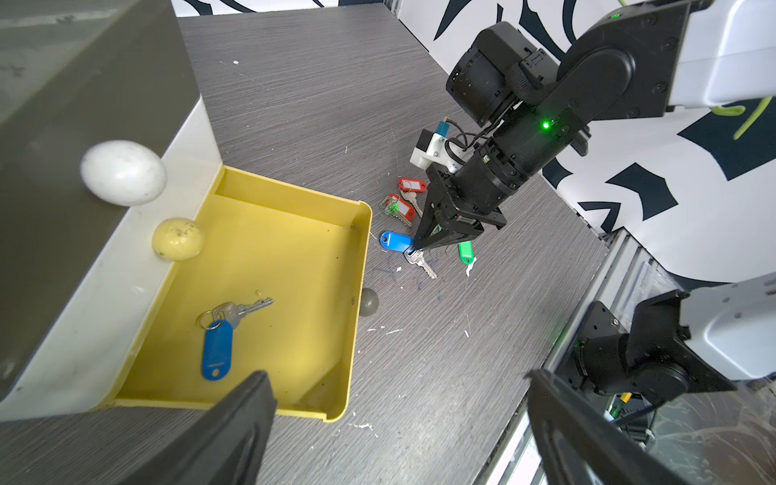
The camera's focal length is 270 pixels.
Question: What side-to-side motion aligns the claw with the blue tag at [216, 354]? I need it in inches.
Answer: left by 6.5

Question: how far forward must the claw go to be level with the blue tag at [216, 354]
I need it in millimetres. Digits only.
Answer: 114

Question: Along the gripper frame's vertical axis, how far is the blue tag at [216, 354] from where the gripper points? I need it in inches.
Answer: down by 4.7

